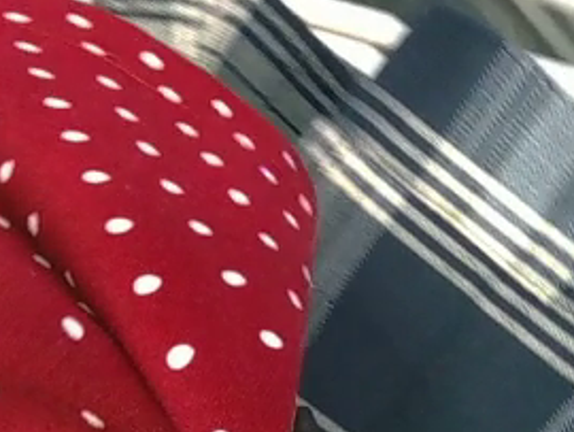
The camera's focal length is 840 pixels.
Prompt: Checking: how far is point 181,222 from my camera right now, in millimetres?
Response: 124 millimetres

Prompt: Tell me how far into the scene point 28,203 sits, measured from the camera. Measure in millimetres.
Response: 123 millimetres

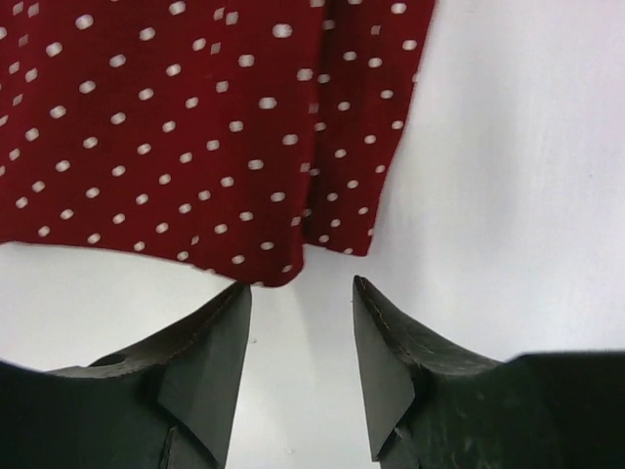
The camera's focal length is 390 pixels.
Prompt: Checking: how far is point 595,93 from my camera right now, in millimetres?
Response: 145 millimetres

Prompt: Tell me how far into the scene point 528,330 sits, measured from the camera. Measure in millimetres.
Response: 194 millimetres

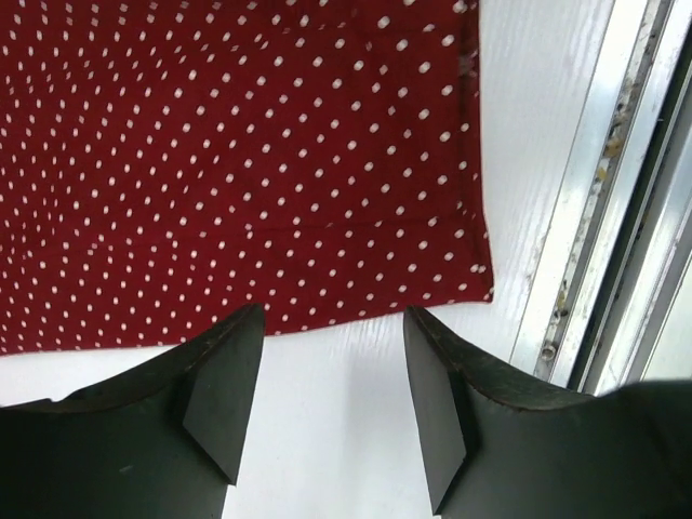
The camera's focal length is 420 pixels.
Prompt: Checking: how far is point 637,242 from my camera right now, in millimetres?
Response: 193 millimetres

Prompt: Tell me how far into the scene point 398,132 sits, measured from the camera. Measure in millimetres.
Response: 202 millimetres

